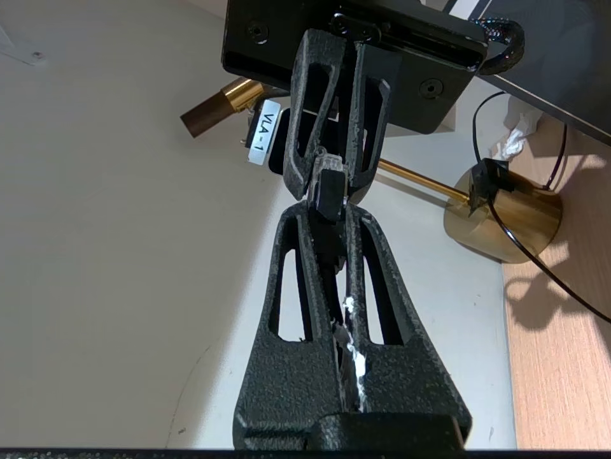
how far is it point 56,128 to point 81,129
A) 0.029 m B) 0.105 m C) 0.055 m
A
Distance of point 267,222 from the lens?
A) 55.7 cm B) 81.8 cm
A
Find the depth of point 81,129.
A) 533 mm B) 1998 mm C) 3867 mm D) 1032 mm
A
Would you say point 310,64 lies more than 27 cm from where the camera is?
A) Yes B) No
B
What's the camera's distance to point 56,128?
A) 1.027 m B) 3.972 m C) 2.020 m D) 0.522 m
D
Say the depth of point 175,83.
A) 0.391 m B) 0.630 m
B
